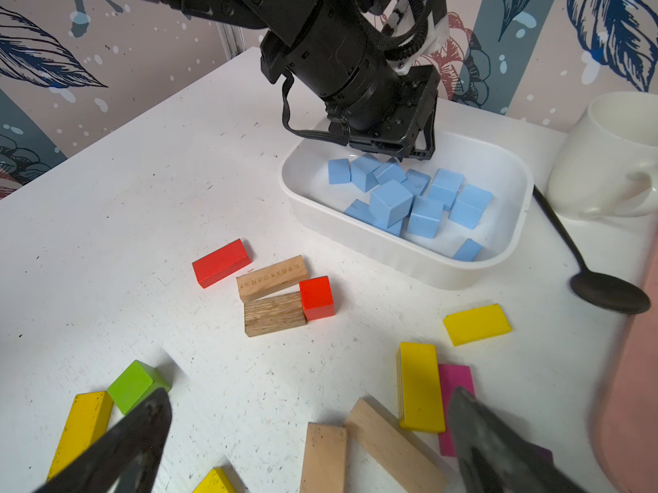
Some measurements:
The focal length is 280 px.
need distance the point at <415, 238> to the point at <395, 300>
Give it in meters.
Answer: 0.078
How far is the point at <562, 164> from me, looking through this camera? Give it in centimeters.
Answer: 31.1
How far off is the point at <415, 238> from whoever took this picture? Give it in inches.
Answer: 12.9
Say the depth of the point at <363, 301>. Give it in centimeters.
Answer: 29.1
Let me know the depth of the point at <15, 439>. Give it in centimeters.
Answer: 23.1
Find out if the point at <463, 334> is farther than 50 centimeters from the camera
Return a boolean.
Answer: False
